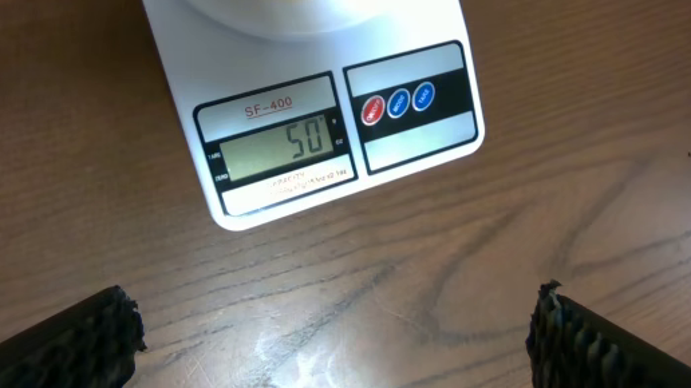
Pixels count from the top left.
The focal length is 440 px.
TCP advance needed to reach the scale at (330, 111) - 13.2cm
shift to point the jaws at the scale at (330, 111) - 0.4cm to the left, then 0.3cm up
